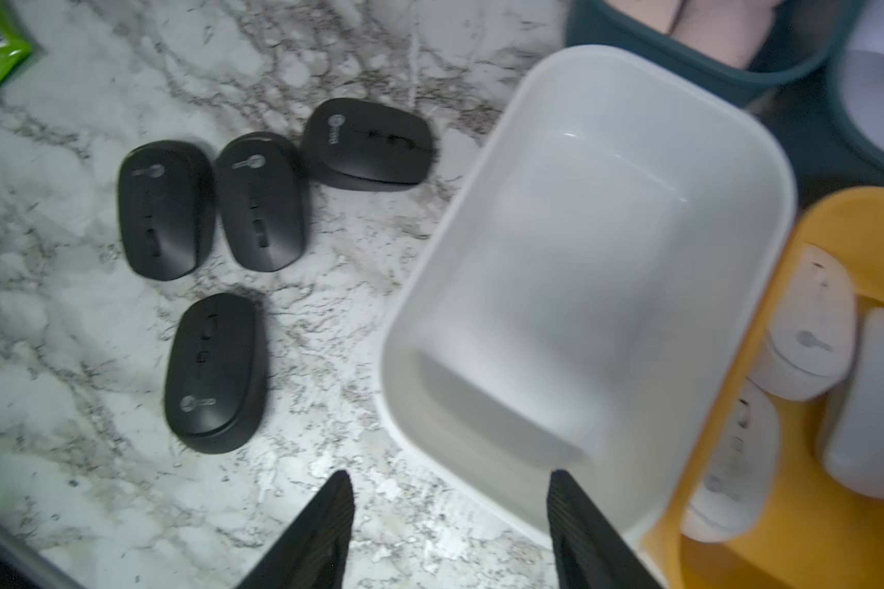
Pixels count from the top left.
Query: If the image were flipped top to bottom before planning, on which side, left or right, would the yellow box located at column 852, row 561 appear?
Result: right
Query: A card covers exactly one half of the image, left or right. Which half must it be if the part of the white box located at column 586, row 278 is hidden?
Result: right
